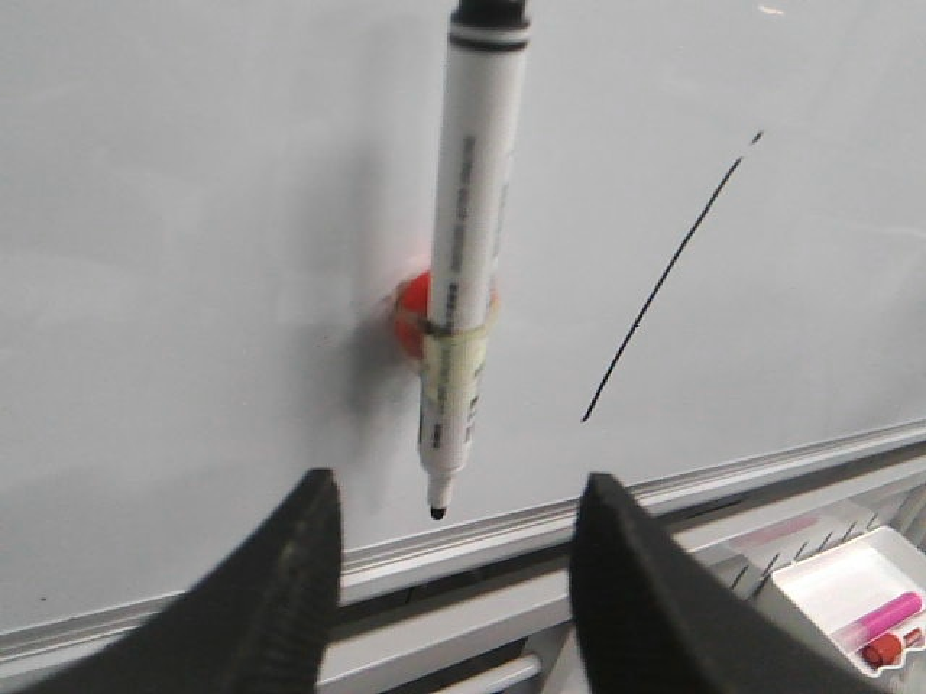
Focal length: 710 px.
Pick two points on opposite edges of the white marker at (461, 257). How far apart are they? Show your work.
Actual size ≈ 1.3 cm
Edge pixels: (432, 255), (494, 260)
Size in the image = √((494 − 432)² + (260 − 255)²) = 62 px
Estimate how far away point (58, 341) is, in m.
0.140
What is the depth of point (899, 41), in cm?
25.2
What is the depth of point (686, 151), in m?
0.215
